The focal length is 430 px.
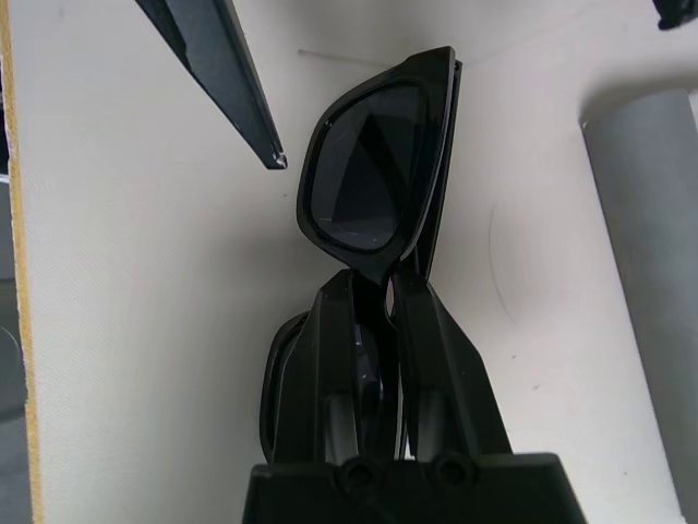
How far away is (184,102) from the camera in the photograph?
0.490ft

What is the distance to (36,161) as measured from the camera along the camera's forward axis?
0.144 m

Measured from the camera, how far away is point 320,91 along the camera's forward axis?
0.501 feet

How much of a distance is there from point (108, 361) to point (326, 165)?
0.097 m

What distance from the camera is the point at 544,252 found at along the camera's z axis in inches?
6.02

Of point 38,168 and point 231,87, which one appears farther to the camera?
point 38,168

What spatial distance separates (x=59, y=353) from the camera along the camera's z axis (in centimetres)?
14.1

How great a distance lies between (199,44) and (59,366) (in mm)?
114

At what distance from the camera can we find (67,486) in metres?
0.138

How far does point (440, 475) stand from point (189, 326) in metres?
0.107

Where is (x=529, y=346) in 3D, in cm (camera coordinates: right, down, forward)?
(6.5, 3.0, 15.0)

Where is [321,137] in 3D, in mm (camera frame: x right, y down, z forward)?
(-7, -42, 146)

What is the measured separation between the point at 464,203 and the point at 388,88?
0.158 ft

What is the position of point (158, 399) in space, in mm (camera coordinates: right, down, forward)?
(-61, 46, 142)

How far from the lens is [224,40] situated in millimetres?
88

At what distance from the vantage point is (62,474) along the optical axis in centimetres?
13.9

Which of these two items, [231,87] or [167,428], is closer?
[231,87]

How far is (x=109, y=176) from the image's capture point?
0.146 meters

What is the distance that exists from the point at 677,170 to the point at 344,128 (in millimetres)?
126

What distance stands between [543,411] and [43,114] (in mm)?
201
